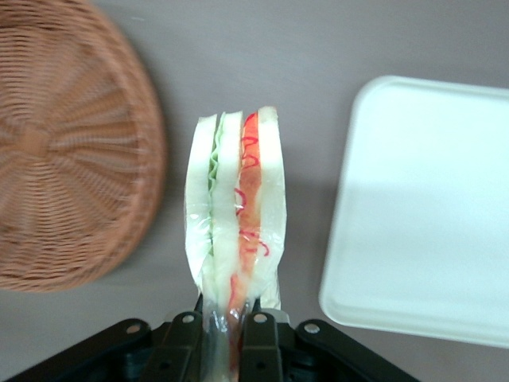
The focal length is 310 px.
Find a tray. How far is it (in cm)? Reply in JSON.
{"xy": [429, 207], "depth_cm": 32.1}
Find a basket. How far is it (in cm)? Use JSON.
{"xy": [67, 159], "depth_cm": 31.6}
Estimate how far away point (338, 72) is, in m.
0.299
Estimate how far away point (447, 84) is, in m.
0.294
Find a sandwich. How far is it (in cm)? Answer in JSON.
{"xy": [235, 216], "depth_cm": 13.7}
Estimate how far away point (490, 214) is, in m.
0.320
